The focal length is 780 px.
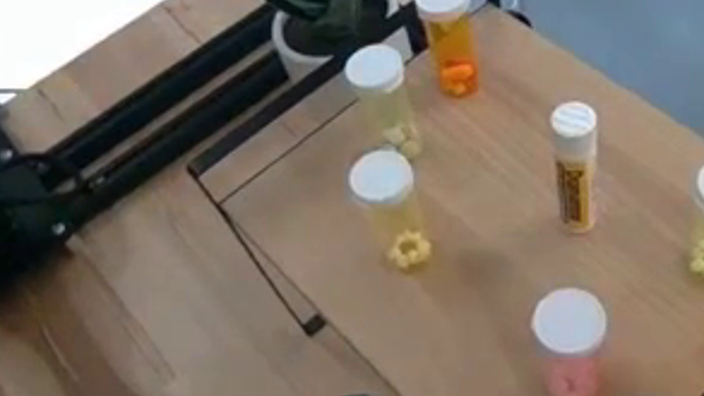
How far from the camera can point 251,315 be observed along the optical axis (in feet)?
1.837

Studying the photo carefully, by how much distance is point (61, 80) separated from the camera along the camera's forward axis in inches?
29.90

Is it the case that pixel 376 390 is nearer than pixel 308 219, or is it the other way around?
pixel 308 219

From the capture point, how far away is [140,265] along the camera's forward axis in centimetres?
61.3

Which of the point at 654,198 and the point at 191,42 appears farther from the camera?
the point at 191,42

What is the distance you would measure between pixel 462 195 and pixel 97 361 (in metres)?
0.319

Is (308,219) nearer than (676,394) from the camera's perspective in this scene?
No

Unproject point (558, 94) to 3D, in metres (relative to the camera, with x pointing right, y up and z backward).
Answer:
(0.110, 0.055, -0.412)

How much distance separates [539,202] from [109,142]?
42.7 centimetres

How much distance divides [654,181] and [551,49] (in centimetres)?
10.7

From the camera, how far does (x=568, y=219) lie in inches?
13.99

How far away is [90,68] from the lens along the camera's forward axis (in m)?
0.758

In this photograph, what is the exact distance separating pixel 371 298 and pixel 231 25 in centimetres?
42.1

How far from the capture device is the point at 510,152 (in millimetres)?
396

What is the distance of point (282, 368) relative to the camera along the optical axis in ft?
1.732

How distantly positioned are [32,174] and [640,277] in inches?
19.45

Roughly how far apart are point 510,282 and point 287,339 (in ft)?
0.750

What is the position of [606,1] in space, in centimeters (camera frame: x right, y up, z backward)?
(61.8, 47.6, -187.7)

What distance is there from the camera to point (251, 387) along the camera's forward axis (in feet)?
1.724

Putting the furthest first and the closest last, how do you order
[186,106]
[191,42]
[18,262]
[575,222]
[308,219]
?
[191,42]
[186,106]
[18,262]
[308,219]
[575,222]

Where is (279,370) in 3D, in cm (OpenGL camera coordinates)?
(-4.7, -11.7, -52.7)

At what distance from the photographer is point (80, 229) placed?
0.650m

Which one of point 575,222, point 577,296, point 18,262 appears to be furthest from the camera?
point 18,262
